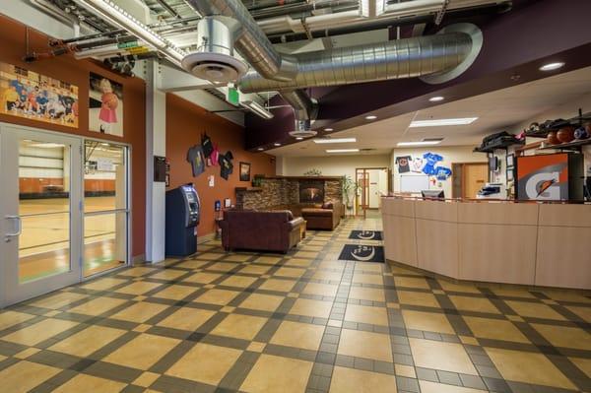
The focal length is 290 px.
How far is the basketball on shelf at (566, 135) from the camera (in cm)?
444.9
